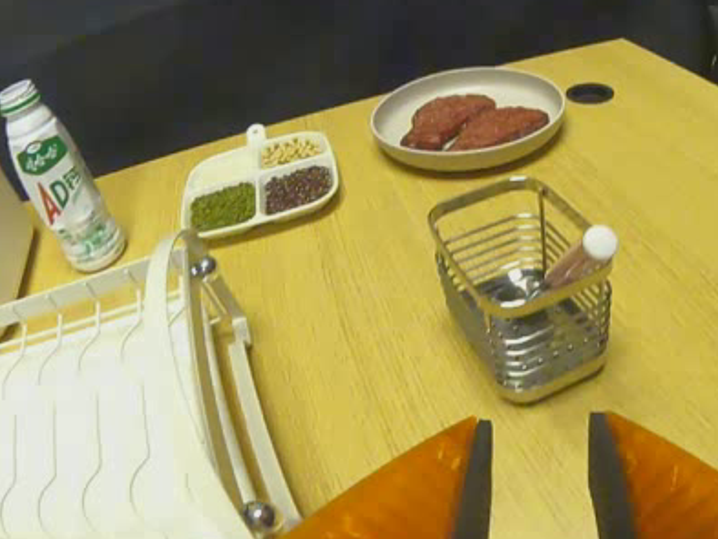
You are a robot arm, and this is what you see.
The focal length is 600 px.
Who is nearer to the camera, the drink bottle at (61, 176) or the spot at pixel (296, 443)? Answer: the spot at pixel (296, 443)
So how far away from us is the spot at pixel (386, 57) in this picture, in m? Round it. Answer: approx. 0.82 meters
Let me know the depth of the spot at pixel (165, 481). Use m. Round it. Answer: approx. 0.32 meters
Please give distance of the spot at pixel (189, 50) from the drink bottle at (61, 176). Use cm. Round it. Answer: approx. 38 centimeters
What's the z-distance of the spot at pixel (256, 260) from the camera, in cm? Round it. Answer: approx. 49 centimeters
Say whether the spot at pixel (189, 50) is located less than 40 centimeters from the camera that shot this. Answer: no
